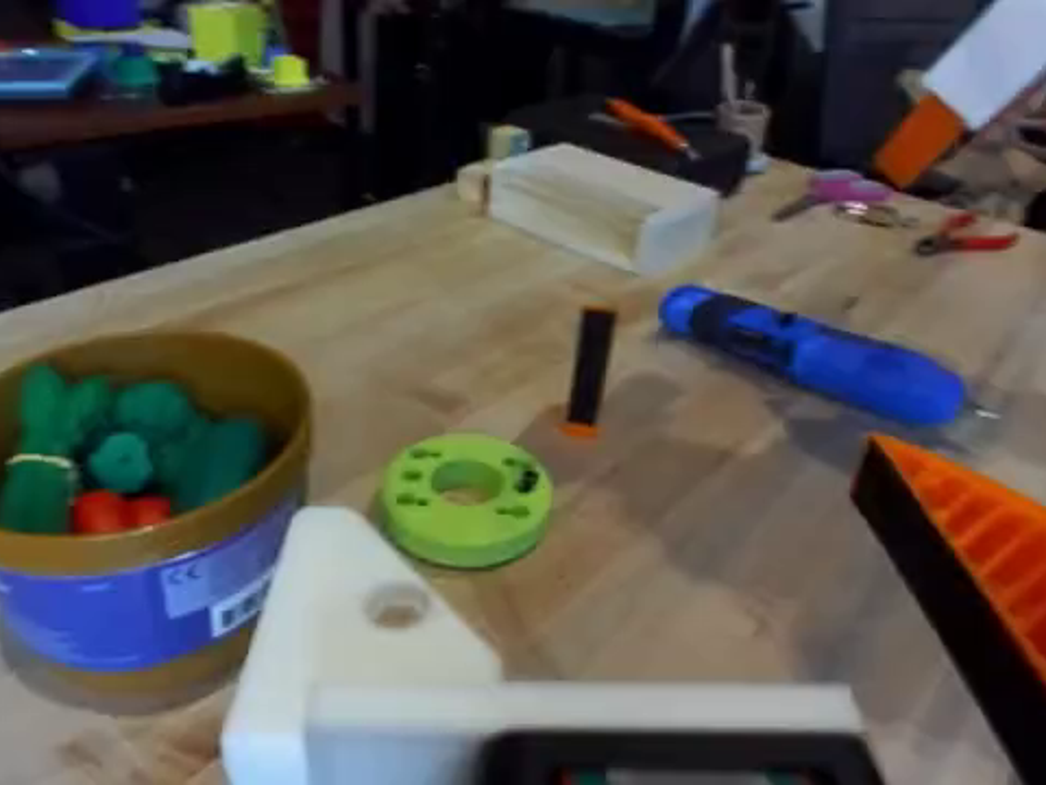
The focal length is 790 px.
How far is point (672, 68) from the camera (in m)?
1.989
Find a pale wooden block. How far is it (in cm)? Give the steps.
Pixel: (628, 216)
Edges: (494, 173), (709, 243)
Apparent size = √((709 − 494)² + (243 − 173)²) = 226 px
Physical size ≈ 21.4 cm
Depth = focal length × physical size / apparent size = 790 × 21.4 / 226 = 74.8 cm
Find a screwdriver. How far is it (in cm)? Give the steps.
Pixel: (846, 367)
Edges: (661, 304), (967, 406)
Apparent size = √((967 − 661)² + (406 − 304)²) = 323 px
Physical size ≈ 20.6 cm
Depth = focal length × physical size / apparent size = 790 × 20.6 / 323 = 50.4 cm
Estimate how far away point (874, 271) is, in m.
0.722
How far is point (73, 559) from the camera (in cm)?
25.5
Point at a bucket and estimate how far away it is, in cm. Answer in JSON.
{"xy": [125, 607], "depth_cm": 27.2}
